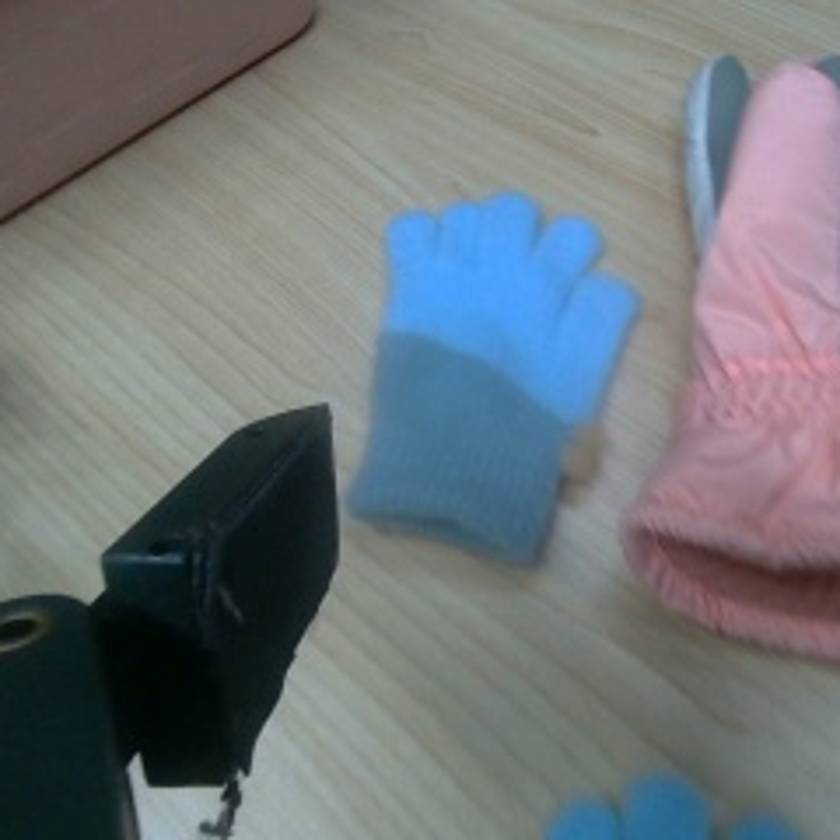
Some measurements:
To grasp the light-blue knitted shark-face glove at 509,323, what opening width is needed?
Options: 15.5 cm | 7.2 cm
7.2 cm
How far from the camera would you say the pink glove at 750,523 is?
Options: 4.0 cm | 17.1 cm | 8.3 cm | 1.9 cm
17.1 cm
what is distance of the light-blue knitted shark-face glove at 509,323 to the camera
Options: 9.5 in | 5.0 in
9.5 in
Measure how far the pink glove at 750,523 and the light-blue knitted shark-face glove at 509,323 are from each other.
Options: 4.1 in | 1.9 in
4.1 in
